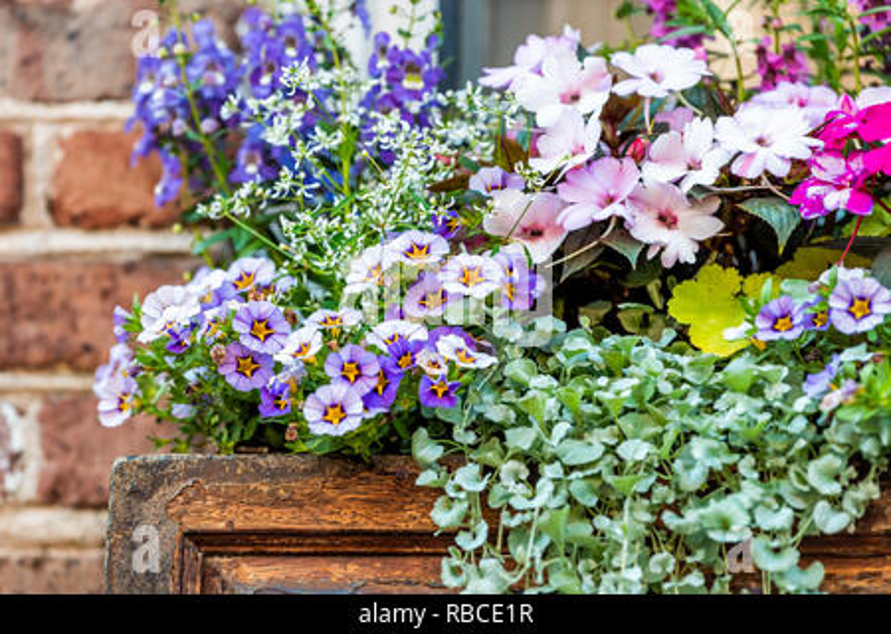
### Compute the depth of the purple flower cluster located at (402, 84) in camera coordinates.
1027 millimetres

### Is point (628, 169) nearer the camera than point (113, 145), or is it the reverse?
Point (628, 169)

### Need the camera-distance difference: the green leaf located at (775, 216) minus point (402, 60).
-174 millimetres

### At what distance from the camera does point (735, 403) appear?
789 millimetres

